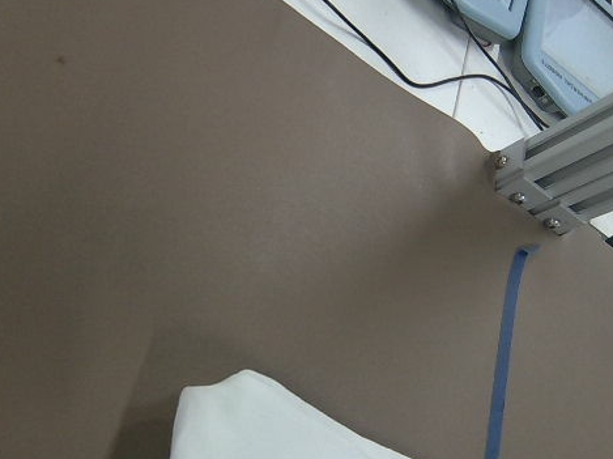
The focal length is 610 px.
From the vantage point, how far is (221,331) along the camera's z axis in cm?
26.3

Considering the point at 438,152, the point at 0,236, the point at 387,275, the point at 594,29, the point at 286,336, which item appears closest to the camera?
the point at 0,236

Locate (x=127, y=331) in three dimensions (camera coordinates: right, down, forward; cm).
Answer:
(-7.1, 4.1, 24.1)

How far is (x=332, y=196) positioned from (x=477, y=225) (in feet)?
0.35

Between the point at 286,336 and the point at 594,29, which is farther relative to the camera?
the point at 594,29

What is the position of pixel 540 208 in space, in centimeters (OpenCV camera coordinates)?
(15.2, -1.4, 39.6)

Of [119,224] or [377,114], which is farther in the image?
[377,114]

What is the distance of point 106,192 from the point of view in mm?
256

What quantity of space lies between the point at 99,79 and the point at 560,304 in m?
0.31

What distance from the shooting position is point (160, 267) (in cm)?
25.7

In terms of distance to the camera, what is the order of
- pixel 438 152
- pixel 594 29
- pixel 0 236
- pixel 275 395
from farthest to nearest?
pixel 594 29
pixel 438 152
pixel 275 395
pixel 0 236

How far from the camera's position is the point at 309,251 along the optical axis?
0.990 ft

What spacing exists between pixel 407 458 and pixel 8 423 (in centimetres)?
17.6

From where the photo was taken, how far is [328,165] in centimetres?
32.9

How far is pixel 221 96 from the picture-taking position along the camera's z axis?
0.31 meters

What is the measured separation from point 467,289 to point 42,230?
0.23m

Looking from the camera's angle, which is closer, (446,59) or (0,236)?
(0,236)

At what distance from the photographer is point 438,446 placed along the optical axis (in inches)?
11.93

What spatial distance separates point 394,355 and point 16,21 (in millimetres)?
232

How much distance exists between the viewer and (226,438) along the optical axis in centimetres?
23.4

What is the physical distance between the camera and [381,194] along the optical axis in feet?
1.12

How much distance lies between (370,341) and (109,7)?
0.20m

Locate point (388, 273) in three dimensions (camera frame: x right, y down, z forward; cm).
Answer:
(4.4, 2.4, 32.5)
